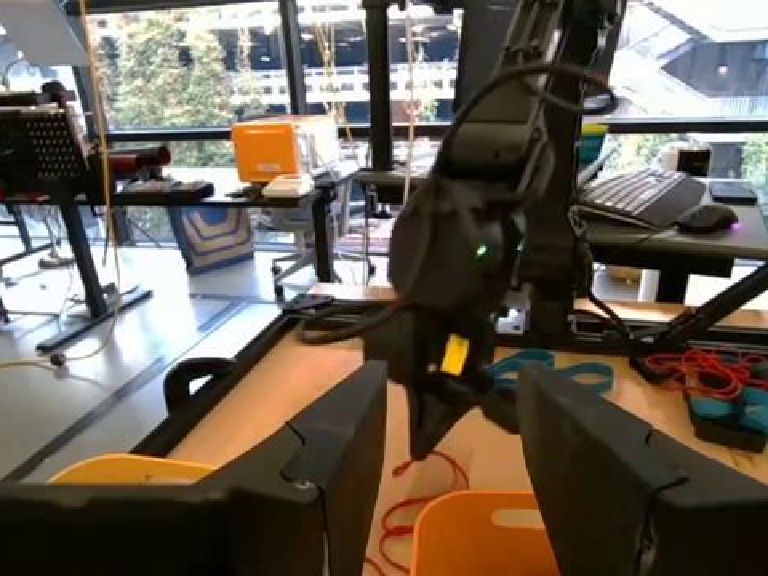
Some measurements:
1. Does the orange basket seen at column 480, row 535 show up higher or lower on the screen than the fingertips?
lower
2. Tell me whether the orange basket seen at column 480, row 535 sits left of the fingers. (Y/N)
N
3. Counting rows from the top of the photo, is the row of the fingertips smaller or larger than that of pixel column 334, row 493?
smaller
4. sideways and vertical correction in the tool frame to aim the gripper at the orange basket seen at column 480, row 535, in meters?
0.035 meters right, 0.205 meters down
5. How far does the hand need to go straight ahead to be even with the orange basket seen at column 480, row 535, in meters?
roughly 0.164 meters
